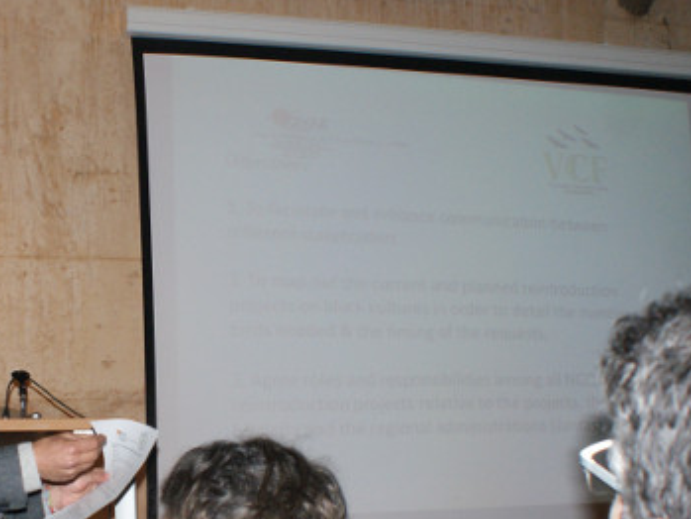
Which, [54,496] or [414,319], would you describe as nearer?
[54,496]

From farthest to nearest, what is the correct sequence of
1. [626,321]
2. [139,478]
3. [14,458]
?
[139,478], [14,458], [626,321]

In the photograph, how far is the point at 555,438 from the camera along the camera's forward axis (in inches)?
165

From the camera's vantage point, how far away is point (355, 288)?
400 cm

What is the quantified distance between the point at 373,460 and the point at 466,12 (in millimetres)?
1966

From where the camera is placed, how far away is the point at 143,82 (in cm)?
380

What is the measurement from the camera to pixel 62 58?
12.5 ft

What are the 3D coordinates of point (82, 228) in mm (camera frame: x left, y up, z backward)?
(982, 118, -3749)

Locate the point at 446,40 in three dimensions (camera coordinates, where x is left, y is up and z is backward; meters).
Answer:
(-0.39, 0.87, -4.28)

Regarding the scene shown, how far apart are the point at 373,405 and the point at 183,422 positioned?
762 millimetres

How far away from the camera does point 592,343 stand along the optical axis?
4350mm

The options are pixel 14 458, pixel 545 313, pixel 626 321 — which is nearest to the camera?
pixel 626 321

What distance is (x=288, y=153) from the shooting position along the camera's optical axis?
13.0 feet

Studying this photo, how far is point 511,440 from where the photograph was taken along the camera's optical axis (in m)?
4.13

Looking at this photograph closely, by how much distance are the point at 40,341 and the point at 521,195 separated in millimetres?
2020

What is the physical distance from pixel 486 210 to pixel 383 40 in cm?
79

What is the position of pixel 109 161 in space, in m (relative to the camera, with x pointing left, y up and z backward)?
(0.89, 0.37, -3.83)

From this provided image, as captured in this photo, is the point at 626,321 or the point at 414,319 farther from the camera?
the point at 414,319

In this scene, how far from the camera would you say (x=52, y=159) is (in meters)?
3.74

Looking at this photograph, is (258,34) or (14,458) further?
(258,34)

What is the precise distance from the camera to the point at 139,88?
12.4 ft

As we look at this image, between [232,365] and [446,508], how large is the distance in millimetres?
993

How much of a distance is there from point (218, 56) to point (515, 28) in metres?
1.41
